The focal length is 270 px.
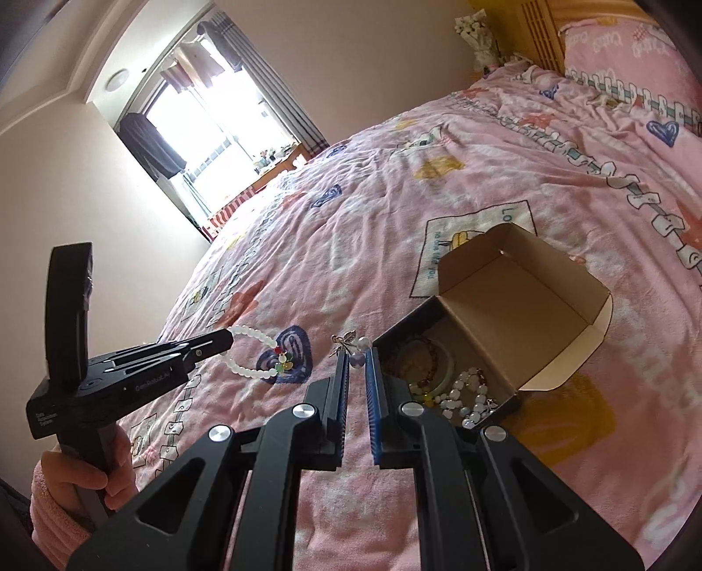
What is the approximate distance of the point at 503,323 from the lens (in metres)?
0.229

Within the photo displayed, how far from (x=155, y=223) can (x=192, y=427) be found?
78.18 inches

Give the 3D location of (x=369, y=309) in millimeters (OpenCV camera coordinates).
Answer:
(23, 28, 387)

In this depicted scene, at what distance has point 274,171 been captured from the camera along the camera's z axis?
198.4 cm

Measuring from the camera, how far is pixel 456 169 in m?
0.530

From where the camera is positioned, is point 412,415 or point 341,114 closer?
point 412,415

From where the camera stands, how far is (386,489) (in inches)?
8.32

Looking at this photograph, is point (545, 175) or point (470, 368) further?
point (545, 175)

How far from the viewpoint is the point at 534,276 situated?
0.241 m

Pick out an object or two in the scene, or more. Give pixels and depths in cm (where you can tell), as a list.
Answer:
- open cardboard box [517, 281]: 24.9 cm
- pale bead [364, 342]
- bracelet [252, 334]
- pink sleeve [54, 508]

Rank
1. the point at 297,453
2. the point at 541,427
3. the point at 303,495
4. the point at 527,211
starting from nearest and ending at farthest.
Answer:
the point at 297,453 < the point at 541,427 < the point at 303,495 < the point at 527,211

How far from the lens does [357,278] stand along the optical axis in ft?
1.465

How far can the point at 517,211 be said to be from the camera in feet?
1.160

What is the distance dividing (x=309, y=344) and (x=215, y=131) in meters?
3.006

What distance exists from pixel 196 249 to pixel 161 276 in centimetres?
46.0

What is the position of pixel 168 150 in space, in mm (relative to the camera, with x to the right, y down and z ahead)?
(-1892, -1417, 2005)

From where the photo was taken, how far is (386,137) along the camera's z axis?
95.4 cm

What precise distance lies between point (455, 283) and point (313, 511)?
1.011 feet
